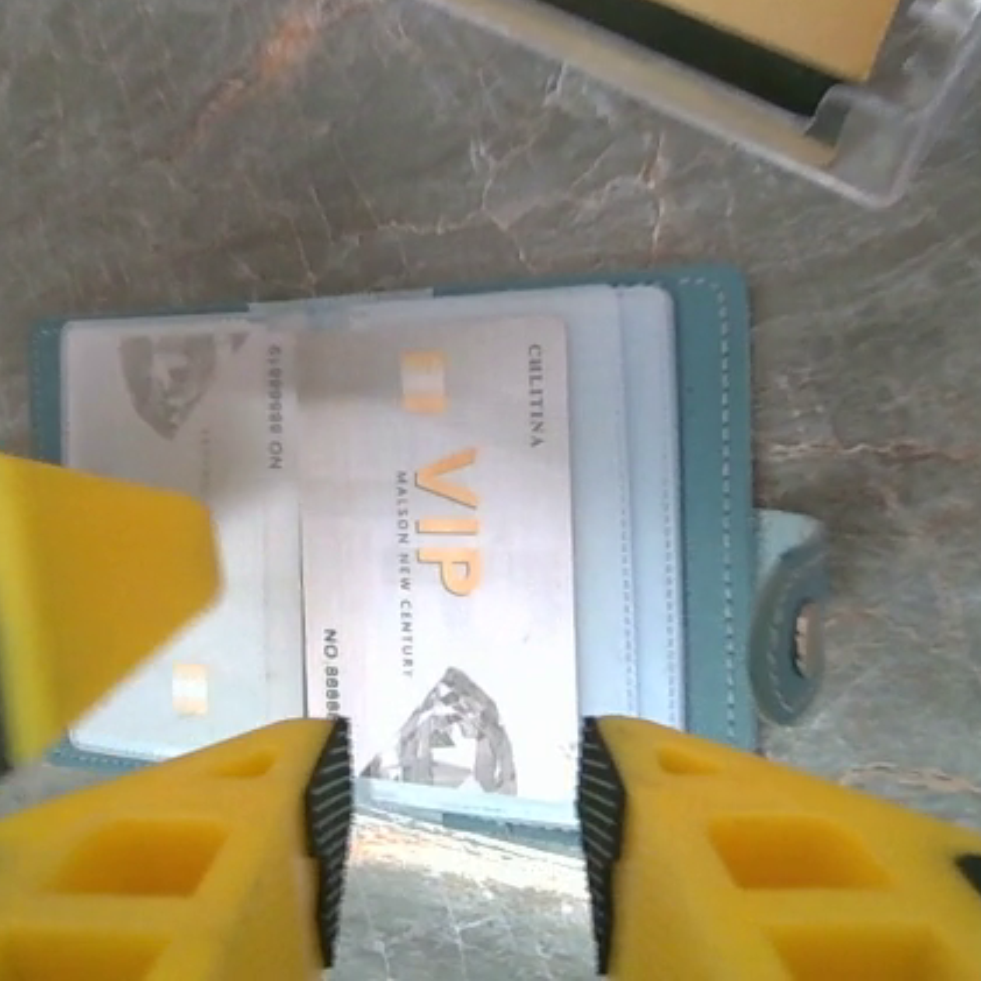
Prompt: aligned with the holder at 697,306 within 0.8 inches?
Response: No

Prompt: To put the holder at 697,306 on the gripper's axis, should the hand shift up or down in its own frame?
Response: up

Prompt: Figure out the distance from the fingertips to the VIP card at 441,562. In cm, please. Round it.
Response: 8

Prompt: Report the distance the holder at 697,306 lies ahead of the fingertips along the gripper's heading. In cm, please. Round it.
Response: 8

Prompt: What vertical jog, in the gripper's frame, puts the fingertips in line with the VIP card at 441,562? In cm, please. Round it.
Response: 3 down

